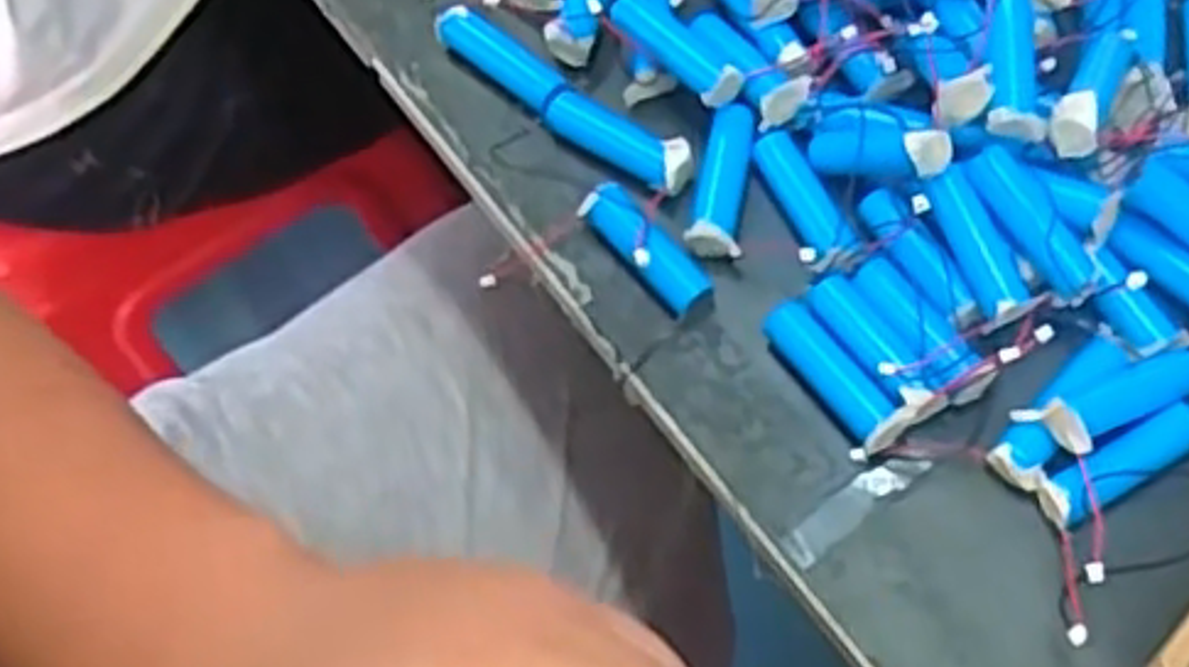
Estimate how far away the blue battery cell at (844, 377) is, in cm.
41.0
